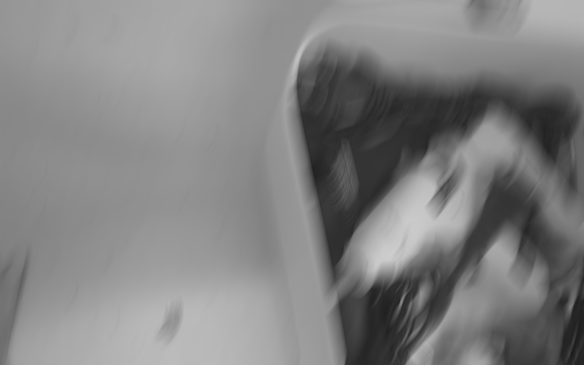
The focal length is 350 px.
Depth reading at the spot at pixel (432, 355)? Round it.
About 22 centimetres
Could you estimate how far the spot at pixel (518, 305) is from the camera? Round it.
About 23 centimetres
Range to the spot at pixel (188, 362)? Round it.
About 18 centimetres
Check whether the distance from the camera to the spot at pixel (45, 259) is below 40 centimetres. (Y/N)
Y
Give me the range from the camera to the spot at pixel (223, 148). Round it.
About 21 centimetres
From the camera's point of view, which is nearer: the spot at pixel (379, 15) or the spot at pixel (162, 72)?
The spot at pixel (379, 15)
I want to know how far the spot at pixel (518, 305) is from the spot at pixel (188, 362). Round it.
About 21 centimetres
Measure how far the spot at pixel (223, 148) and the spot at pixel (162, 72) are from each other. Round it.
About 5 centimetres
